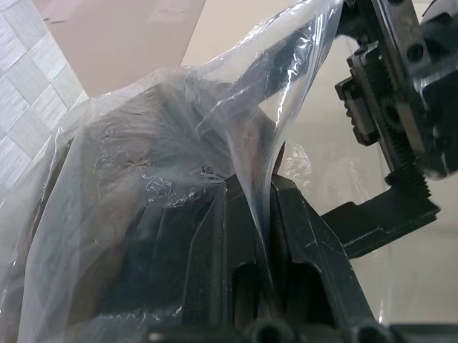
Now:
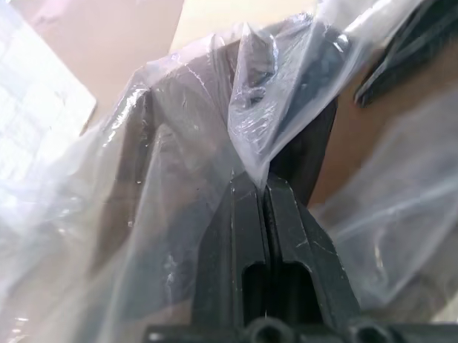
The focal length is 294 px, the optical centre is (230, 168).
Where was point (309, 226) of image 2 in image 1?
on the gripper
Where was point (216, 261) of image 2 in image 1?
on the gripper
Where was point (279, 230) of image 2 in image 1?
on the gripper
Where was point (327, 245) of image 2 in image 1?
on the gripper
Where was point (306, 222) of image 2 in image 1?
on the gripper
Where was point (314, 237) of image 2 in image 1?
on the gripper
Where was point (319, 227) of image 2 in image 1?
on the gripper
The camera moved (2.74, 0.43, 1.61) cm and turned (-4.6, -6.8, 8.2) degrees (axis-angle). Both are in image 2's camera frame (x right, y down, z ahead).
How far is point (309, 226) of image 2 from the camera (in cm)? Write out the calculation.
Match in image 1: it moves with the camera, so can't triangulate
Depth by eye ≈ 6.9 cm
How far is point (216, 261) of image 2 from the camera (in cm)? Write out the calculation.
Match in image 1: it moves with the camera, so can't triangulate
Depth by eye ≈ 6.1 cm
